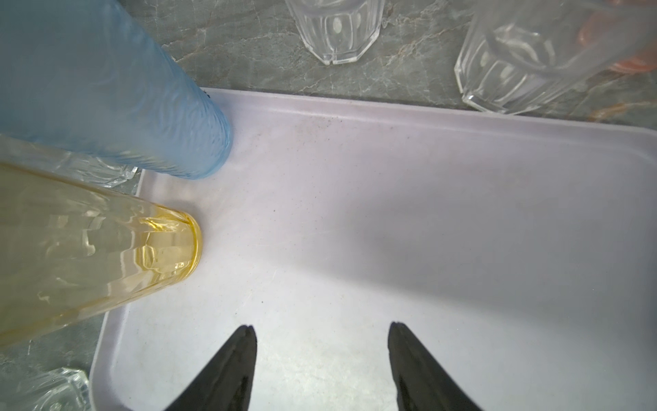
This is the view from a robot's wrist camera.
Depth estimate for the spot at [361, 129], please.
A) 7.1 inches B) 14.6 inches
A
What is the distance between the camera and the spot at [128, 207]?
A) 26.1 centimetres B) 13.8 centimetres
B
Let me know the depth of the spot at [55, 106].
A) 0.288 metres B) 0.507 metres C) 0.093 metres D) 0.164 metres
C
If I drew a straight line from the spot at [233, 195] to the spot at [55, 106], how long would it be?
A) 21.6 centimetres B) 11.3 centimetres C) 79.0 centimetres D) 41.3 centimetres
B
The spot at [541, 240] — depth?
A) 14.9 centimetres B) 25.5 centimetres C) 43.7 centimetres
A
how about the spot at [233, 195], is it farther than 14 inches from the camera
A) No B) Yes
A
